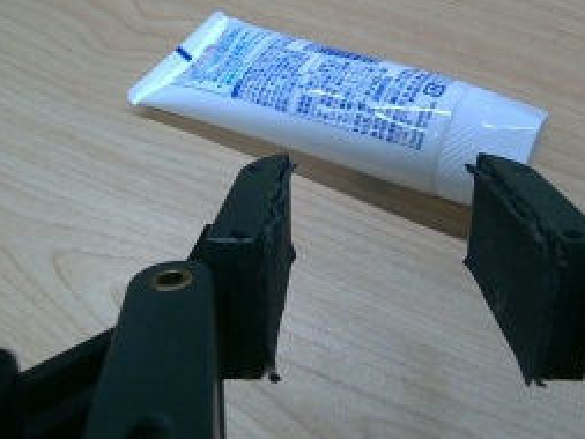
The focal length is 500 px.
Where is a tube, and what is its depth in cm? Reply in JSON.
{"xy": [336, 98], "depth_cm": 16.8}
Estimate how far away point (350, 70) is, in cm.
17.3
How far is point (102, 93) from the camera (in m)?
0.217
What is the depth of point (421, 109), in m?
0.157
